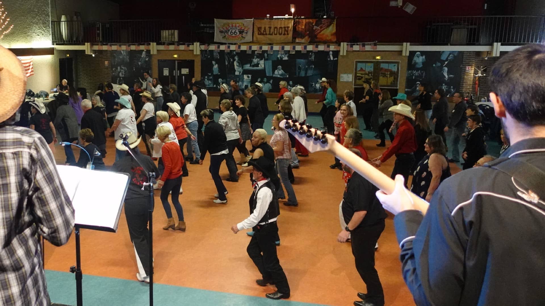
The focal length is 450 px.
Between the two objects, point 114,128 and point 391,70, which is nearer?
point 114,128

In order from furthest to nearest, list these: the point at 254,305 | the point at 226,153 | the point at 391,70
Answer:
the point at 391,70 > the point at 226,153 > the point at 254,305

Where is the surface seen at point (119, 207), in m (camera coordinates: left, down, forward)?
(1.19, 0.43, 3.53)

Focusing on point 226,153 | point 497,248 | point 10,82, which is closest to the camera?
point 497,248

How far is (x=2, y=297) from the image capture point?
1542mm

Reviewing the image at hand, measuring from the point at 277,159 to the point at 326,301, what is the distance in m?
3.45

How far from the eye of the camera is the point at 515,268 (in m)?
1.19

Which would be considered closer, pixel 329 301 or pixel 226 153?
pixel 329 301

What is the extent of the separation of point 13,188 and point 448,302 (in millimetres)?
1411

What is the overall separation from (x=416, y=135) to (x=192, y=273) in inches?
195

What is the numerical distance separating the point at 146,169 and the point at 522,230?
4.27 meters

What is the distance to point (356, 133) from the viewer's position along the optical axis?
6.57 meters

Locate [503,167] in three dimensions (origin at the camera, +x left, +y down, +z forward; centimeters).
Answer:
(-63, 4, 123)

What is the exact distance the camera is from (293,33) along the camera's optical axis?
1812 centimetres

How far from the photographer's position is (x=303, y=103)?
421 inches

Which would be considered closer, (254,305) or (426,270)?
(426,270)

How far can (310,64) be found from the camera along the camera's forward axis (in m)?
18.9

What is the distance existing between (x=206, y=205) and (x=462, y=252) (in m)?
6.57

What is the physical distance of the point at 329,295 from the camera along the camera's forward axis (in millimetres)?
4750

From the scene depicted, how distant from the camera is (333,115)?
11945 millimetres

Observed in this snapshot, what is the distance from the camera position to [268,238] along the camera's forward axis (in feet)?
15.2

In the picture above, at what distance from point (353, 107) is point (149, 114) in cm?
461

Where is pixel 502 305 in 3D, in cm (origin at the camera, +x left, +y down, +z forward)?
(-61, 41, 120)
